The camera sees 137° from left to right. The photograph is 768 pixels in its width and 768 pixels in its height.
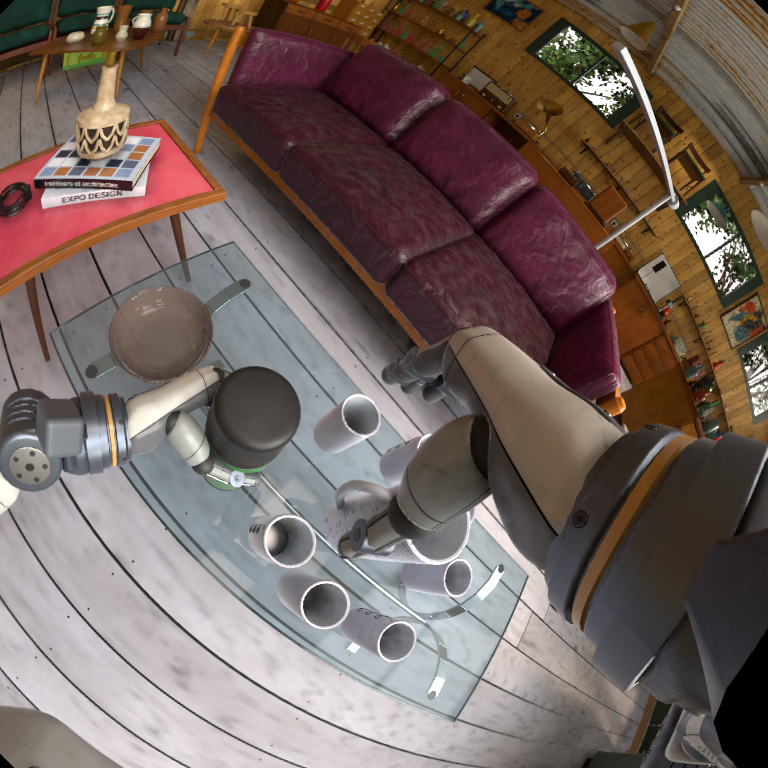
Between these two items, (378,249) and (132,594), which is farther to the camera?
(378,249)

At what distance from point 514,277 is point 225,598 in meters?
1.45

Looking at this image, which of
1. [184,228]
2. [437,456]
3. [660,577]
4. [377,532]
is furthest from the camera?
[184,228]

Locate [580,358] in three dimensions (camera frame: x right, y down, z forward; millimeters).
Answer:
(625, -81, 889)

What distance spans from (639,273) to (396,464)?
188.10 inches

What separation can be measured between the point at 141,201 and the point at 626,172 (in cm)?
496.5

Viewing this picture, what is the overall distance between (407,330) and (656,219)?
449.7cm

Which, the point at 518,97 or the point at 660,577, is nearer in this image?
the point at 660,577

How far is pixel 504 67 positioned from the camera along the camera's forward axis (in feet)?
8.81

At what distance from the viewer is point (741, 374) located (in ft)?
9.16

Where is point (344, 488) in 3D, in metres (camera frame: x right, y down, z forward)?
(-0.049, 0.131, 0.385)

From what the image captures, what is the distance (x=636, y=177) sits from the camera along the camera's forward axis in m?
2.67

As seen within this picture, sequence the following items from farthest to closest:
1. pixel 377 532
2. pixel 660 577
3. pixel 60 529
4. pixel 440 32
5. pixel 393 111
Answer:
1. pixel 440 32
2. pixel 393 111
3. pixel 60 529
4. pixel 377 532
5. pixel 660 577

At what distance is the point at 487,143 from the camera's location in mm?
990

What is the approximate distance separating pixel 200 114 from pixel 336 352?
1.79 m

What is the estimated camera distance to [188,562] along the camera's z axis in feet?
1.98

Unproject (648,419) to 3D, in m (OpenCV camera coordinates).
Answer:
(2.271, 0.305, 2.093)

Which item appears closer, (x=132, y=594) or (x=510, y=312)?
(x=132, y=594)

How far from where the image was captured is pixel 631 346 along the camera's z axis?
3.39 m

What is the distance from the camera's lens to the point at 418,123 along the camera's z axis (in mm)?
1057

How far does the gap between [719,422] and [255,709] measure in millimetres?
6764

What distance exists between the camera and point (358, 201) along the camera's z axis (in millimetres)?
821

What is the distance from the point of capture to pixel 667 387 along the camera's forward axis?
2.13 m
